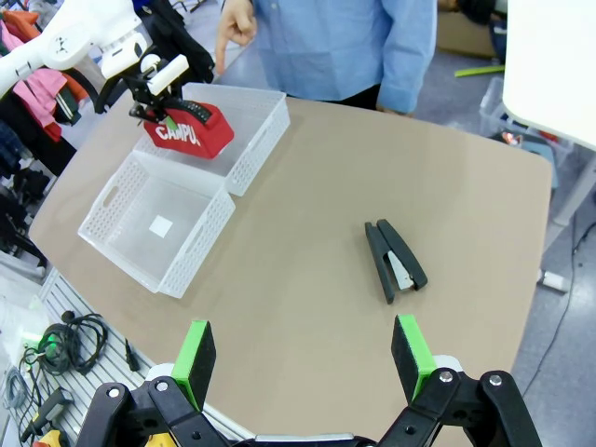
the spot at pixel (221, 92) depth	27.1 in
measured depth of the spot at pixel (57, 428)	24.3 in
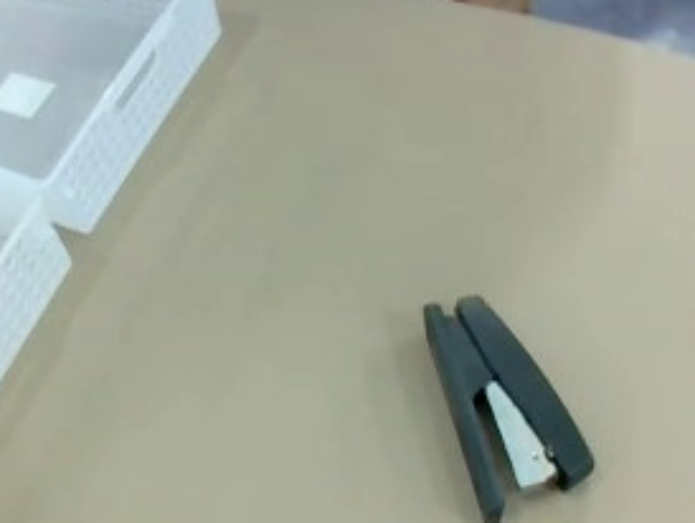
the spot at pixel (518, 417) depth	18.2 in
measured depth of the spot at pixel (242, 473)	19.5 in
